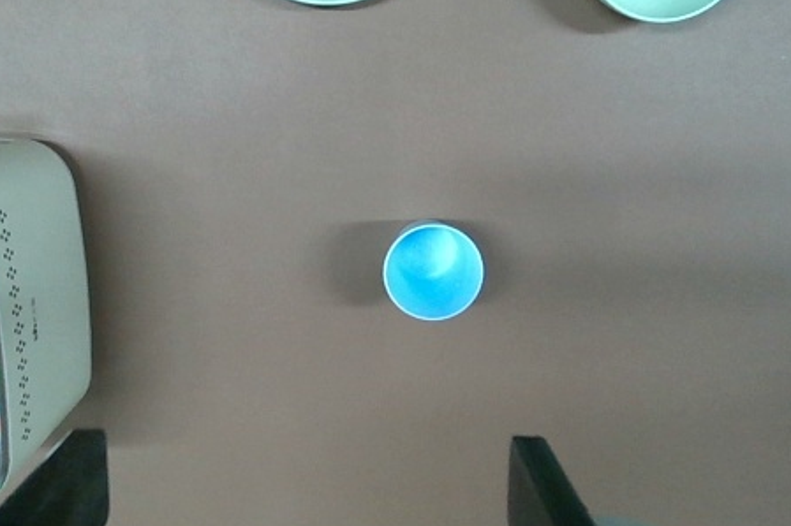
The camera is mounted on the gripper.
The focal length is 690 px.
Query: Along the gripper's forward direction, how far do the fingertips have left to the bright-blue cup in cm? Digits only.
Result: 43.6
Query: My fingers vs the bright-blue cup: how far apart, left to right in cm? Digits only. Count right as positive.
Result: 8.1
